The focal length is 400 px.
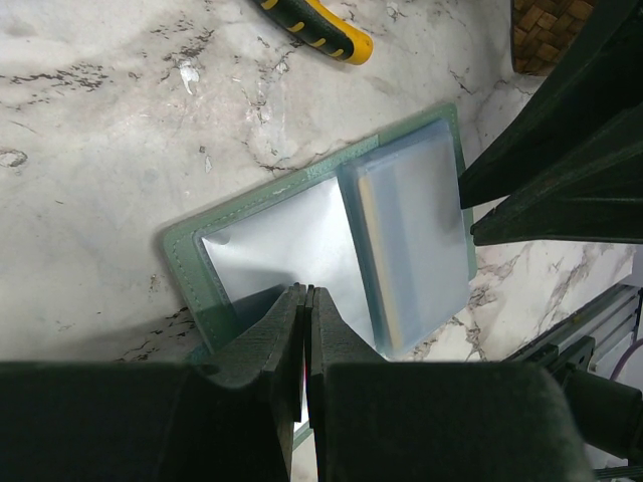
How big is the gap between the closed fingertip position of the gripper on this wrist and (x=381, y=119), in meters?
0.09

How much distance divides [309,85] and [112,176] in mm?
78

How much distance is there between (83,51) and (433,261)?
0.16 meters

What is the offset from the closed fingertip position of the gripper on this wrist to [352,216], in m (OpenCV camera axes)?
(0.018, -0.031, 0.016)

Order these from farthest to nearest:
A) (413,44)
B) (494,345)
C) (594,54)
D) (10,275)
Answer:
1. (494,345)
2. (413,44)
3. (594,54)
4. (10,275)

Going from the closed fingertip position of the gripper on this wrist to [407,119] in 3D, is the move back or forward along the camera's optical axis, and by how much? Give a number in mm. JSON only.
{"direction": "forward", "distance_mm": 38}

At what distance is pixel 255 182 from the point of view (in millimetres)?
139

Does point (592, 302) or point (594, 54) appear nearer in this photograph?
point (594, 54)

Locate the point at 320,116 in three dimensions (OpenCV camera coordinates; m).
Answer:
(-0.002, -0.050, 0.153)

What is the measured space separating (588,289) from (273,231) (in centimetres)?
41.7

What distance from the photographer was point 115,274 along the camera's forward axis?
11.3 centimetres

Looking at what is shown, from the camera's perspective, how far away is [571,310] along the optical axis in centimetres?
39.7

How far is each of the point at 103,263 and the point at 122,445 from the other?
0.311 ft

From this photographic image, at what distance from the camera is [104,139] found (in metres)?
0.11

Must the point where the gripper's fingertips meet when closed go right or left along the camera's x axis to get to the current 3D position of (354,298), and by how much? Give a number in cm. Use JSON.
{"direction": "right", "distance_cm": 2.0}

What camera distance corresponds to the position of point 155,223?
119 millimetres

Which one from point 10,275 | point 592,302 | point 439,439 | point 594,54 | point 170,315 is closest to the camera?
point 439,439

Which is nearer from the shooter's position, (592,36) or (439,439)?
(439,439)

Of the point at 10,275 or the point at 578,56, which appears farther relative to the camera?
the point at 578,56

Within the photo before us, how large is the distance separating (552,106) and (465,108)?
62mm

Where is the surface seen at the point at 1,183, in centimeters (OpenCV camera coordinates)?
(-7.8, -1.5, 9.4)

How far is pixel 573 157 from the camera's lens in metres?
0.15

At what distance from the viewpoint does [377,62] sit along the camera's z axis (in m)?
0.17

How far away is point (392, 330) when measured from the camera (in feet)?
0.59

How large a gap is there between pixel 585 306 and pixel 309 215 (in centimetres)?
40.8

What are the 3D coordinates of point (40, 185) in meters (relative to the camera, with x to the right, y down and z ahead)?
(-0.072, -0.015, 0.099)

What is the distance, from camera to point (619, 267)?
502mm
